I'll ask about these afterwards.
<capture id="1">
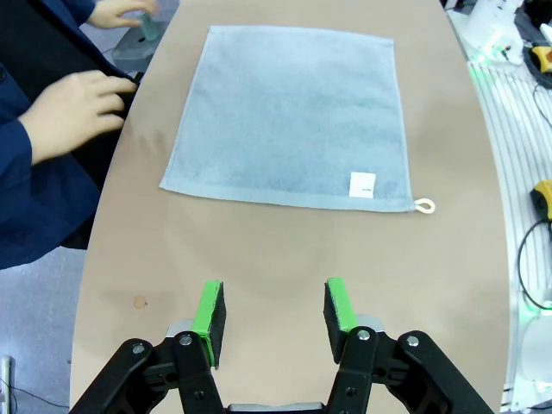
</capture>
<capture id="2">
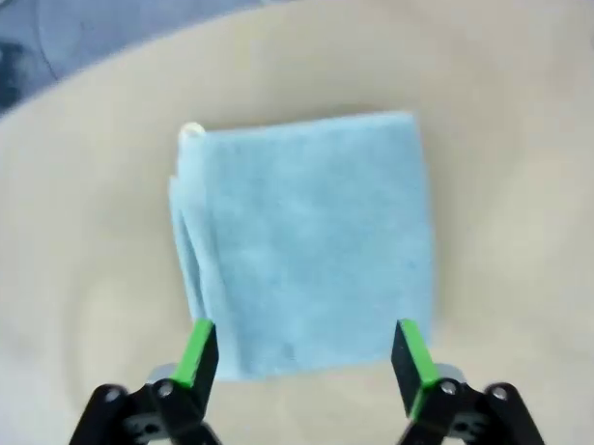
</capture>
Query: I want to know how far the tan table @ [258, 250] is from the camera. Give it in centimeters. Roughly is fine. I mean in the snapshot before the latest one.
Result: 38 cm.
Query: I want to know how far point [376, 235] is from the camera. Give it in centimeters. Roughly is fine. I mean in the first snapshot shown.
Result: 38 cm.
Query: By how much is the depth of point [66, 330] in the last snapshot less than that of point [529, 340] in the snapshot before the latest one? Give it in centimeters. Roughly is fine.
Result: 12 cm.
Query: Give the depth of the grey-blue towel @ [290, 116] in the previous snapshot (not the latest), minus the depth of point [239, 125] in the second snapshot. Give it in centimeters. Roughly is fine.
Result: 20 cm.
